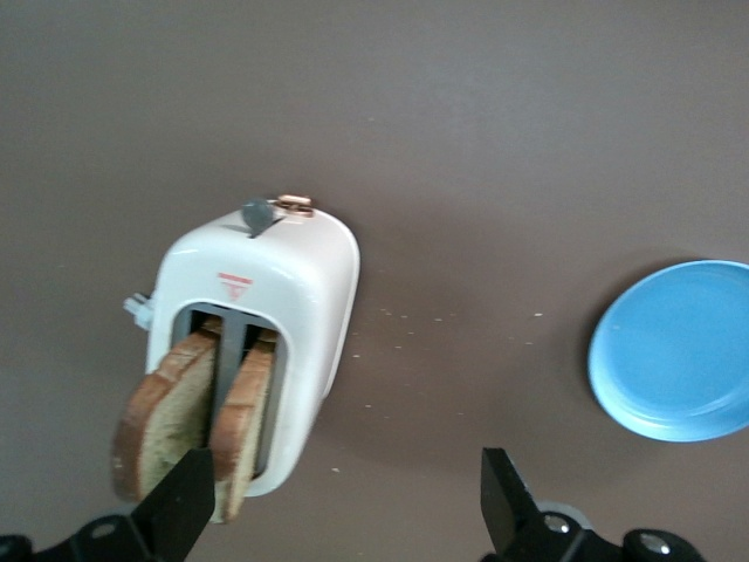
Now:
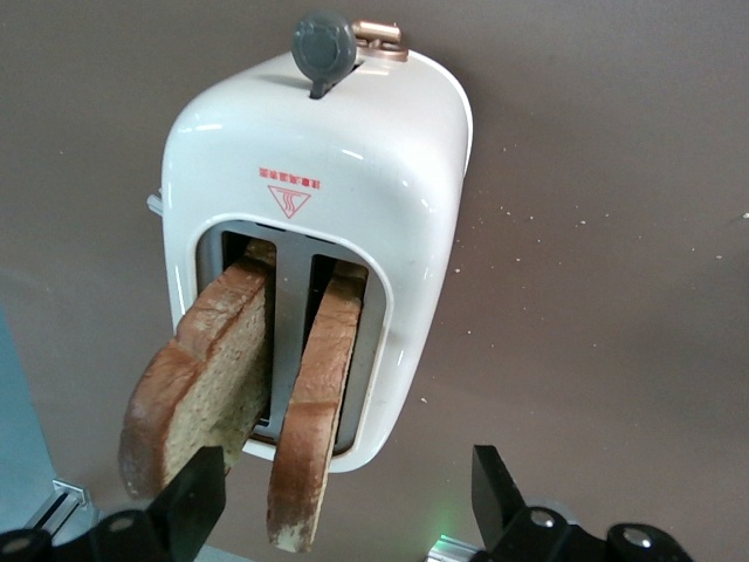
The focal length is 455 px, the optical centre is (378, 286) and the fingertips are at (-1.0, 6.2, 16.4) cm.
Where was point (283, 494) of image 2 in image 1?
[216, 456]
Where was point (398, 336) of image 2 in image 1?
[296, 377]
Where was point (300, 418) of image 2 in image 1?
[229, 411]
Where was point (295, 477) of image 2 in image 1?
[224, 444]
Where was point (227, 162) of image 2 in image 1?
[199, 269]
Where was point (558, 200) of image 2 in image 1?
[420, 304]
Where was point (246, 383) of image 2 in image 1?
[195, 413]
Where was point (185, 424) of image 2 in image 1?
[157, 421]
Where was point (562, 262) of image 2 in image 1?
[428, 349]
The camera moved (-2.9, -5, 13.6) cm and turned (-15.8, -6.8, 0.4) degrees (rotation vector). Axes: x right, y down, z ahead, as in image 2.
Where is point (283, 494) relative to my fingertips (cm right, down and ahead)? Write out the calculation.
Match in image 1: (216, 456)
Lens distortion: small
Corrected for the turn = (216, 456) rotated by (15.8, 6.8, -0.4) degrees = (283, 321)
Shift in y = 321 - 494 = -173 px
Pixels from centre = 321 - 286 = 35 px
Depth = (focal length * move down - pixels from centre * move ahead) / shift = (455 * (-5) - 35 * 13.6) / (-173) = (-2275 - 476) / (-173) = -2751 / (-173) = 15.9 cm
Right of the camera = (x - centre x) * depth / focal length = (283 - 378) * 15.9 / 455 = -3.3 cm
Down from the camera = (y - centre y) * depth / focal length = (494 - 286) * 15.9 / 455 = 7.3 cm
Offset = (right, down, depth) - fingertips = (-3.3, 7.3, 15.9) - (-1.0, 6.2, 16.4) = (-2.3, 1.1, -0.5) cm
Between the fingers? maybe
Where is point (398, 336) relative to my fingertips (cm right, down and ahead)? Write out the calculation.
Match in image 1: (296, 377)
Lens distortion: small
Corrected for the turn = (296, 377) rotated by (15.8, 6.8, -0.4) degrees = (352, 250)
Shift in y = 250 - 336 = -86 px
Pixels from centre = 250 - 286 = -36 px
Depth = (focal length * move down - pixels from centre * move ahead) / shift = (455 * (-5) - (-36) * 13.6) / (-86) = (-2275 - (-489.6)) / (-86) = -1785.4 / (-86) = 20.8 cm
Right of the camera = (x - centre x) * depth / focal length = (398 - 378) * 20.8 / 455 = 0.9 cm
Down from the camera = (y - centre y) * depth / focal length = (336 - 286) * 20.8 / 455 = 2.3 cm
Offset = (right, down, depth) - fingertips = (0.9, 2.3, 20.8) - (-1.0, 6.2, 16.4) = (1.9, -3.9, 4.4) cm
Between the fingers? no
